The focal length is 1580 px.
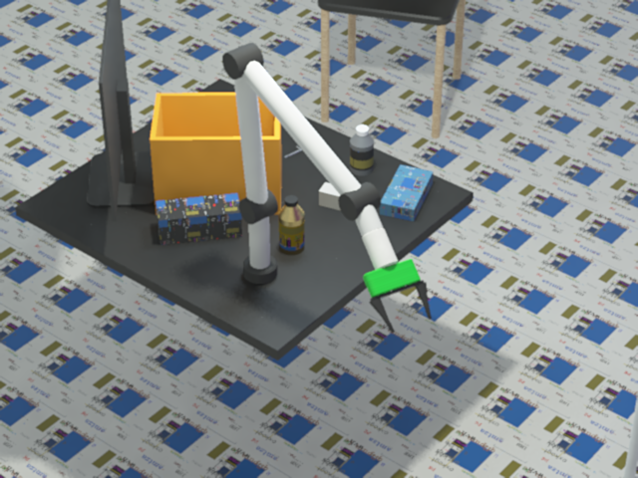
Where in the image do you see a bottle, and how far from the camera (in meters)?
[291,227], 3.627 meters

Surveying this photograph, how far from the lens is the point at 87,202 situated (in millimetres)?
3833

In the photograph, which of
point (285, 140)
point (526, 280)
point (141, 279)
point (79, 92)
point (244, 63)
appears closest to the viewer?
point (244, 63)

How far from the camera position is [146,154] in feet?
13.07

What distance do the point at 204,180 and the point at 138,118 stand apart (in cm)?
167.1

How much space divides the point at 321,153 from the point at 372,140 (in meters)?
0.67

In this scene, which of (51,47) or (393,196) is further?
(51,47)

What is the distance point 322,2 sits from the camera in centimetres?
504.9

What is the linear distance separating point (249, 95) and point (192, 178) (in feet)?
1.52

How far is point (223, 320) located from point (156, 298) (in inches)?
44.88

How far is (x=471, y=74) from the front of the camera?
556.8 cm

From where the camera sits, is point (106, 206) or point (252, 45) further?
point (106, 206)

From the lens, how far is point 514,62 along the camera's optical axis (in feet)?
18.47

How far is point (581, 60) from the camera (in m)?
5.64

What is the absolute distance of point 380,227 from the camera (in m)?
3.22

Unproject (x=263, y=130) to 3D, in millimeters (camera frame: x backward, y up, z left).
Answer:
(-3879, 266, 136)

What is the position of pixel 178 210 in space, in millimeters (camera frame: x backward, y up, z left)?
(-3694, 66, 327)

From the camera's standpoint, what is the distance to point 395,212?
378.2cm
